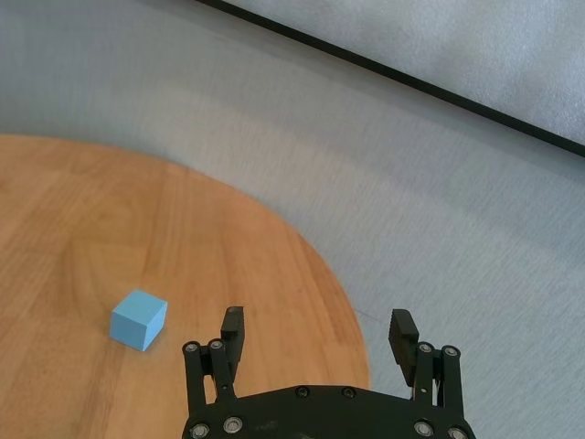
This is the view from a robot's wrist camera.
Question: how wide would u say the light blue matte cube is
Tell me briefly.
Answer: roughly 4.1 centimeters

